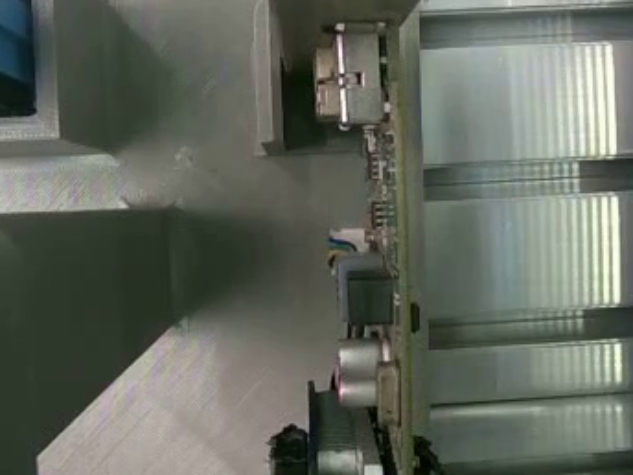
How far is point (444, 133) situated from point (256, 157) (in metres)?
0.050

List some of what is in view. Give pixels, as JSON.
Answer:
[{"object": "gpu", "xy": [400, 254]}]

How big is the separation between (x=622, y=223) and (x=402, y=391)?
0.104 m

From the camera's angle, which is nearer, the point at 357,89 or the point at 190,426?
the point at 357,89

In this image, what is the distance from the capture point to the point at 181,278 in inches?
7.31

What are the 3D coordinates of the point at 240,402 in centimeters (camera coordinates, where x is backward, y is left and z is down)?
(-18.8, 2.0, 4.3)

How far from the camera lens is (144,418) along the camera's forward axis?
18.8 centimetres

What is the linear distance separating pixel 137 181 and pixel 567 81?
115mm

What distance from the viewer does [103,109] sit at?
17.1 cm

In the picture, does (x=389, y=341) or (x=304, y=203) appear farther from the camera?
(x=304, y=203)

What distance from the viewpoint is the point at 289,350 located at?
187 mm

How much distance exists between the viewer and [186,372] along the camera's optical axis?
18.7 centimetres

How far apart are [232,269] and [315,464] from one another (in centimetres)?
7.6

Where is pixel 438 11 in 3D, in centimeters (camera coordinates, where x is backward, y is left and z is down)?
(-18.9, -3.2, -5.9)

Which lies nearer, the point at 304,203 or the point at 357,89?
the point at 357,89

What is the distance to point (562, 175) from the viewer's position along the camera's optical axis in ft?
0.627

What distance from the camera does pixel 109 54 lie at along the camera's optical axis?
0.571ft

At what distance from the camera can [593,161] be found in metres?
0.191
